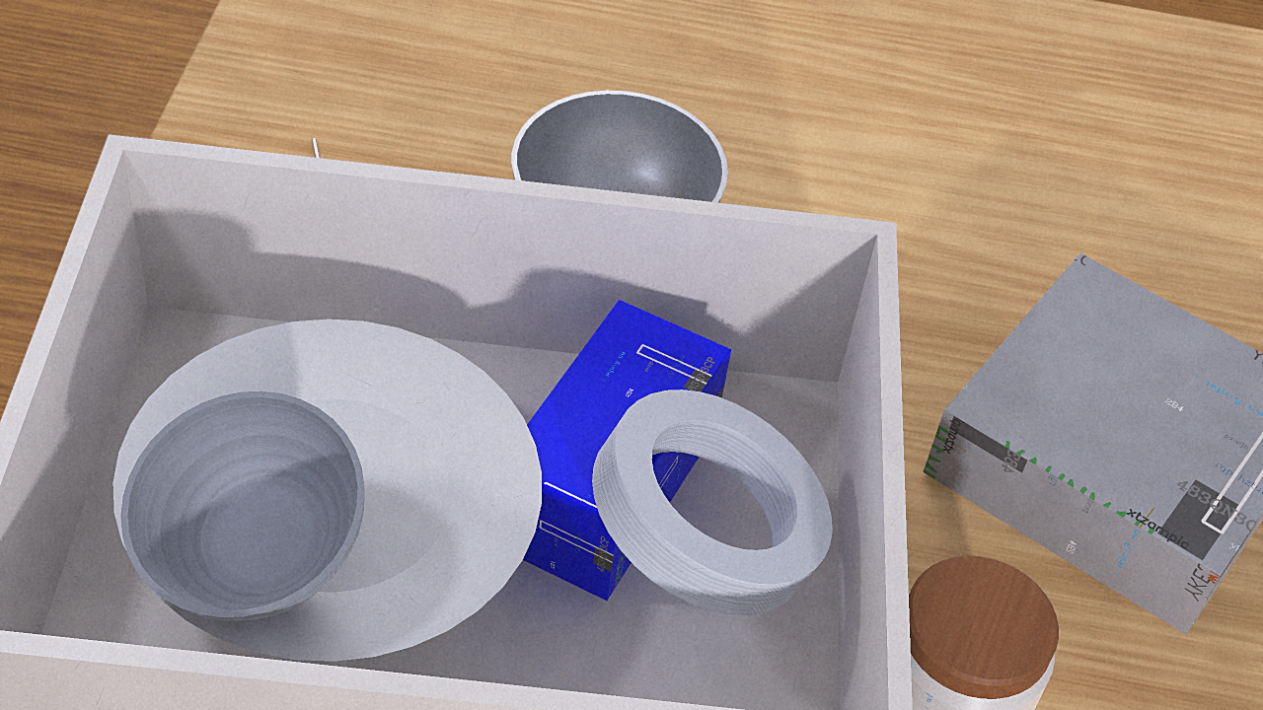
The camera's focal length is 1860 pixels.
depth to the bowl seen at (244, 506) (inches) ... 33.0
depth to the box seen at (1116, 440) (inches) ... 37.3
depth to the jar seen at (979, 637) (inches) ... 32.0
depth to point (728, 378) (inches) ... 40.2
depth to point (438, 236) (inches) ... 37.8
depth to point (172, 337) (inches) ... 39.6
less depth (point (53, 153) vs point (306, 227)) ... point (306, 227)
